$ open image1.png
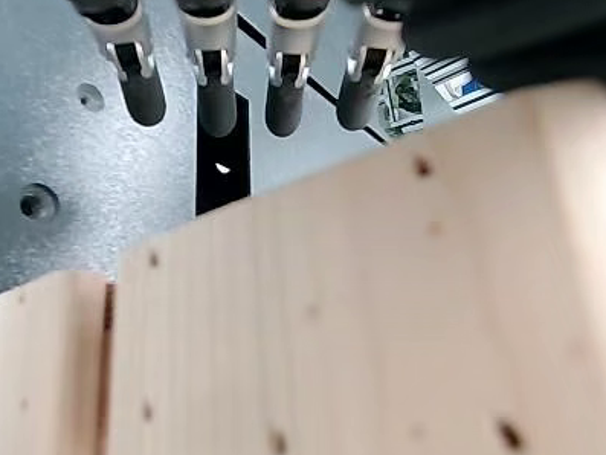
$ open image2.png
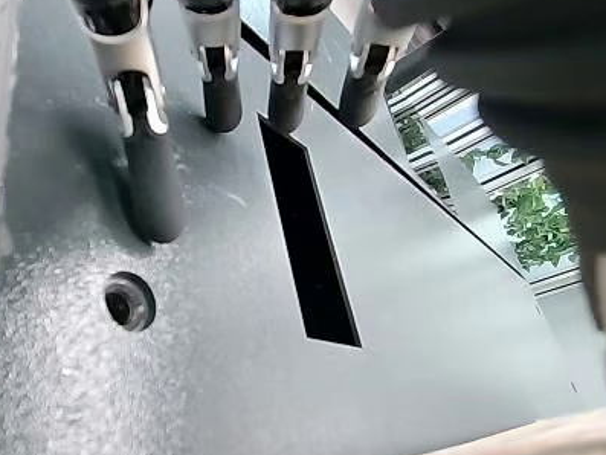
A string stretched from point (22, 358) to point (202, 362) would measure 4cm.
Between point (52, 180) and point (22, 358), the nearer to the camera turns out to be point (22, 358).
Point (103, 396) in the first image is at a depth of 7cm.
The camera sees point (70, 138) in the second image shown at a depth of 10cm.
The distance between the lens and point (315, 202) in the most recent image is 21cm.
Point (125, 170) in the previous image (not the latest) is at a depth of 18cm.
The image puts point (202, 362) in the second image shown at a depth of 10cm.
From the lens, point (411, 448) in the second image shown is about 17cm away.
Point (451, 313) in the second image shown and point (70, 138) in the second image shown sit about 25cm from each other.
